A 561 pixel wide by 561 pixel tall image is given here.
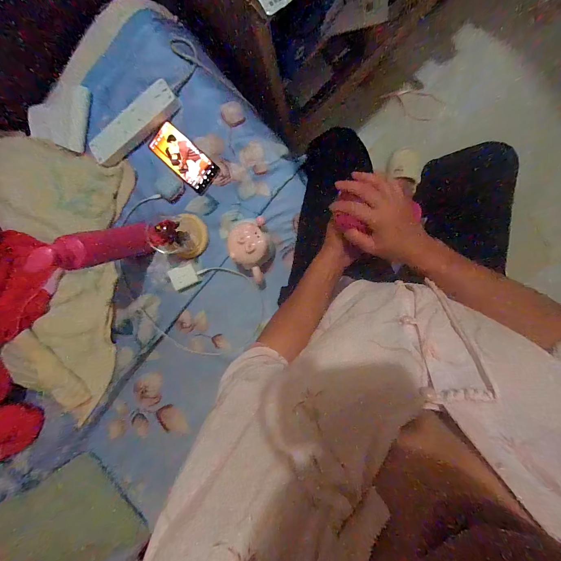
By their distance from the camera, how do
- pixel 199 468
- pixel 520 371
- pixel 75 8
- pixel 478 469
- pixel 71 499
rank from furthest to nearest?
pixel 71 499
pixel 75 8
pixel 520 371
pixel 199 468
pixel 478 469

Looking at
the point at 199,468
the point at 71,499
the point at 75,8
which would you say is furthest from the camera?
the point at 71,499

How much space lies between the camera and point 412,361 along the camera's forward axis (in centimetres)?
25.9

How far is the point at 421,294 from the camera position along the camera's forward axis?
13.06 inches

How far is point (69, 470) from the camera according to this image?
69.6 centimetres

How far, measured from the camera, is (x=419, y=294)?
0.331m

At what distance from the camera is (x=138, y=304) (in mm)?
682

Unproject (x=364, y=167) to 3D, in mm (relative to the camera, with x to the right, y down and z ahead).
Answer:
(181, -246, 600)

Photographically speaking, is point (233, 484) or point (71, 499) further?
point (71, 499)

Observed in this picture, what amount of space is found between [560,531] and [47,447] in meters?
0.996

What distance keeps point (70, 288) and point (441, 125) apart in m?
1.327

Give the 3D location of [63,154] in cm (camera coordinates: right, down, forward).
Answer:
(-46.2, -26.8, 59.0)

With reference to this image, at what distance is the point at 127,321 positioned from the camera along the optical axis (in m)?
0.692

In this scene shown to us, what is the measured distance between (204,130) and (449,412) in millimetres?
640

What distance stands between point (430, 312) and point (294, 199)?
0.404 metres

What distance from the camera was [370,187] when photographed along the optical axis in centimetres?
41.7

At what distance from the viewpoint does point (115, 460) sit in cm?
70.3

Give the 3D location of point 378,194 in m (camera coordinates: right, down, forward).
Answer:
(0.147, -0.129, 0.416)

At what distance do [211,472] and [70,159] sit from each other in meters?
0.686

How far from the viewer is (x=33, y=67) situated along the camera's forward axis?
22.59 inches

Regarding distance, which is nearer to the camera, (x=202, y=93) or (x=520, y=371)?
(x=520, y=371)

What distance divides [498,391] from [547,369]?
0.069m

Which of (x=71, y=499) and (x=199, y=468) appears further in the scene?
(x=71, y=499)
